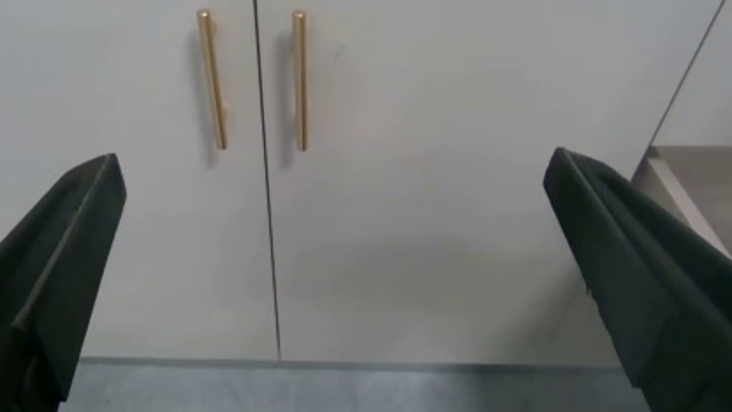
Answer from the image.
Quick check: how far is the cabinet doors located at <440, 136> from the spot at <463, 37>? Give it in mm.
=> roughly 114 mm
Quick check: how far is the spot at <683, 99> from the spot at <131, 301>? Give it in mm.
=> roughly 710 mm
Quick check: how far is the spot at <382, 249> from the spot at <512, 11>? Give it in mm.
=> roughly 332 mm
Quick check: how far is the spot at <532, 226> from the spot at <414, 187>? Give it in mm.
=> roughly 163 mm
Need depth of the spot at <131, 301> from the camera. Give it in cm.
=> roughly 77.7 cm
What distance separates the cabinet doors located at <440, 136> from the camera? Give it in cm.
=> roughly 61.1 cm
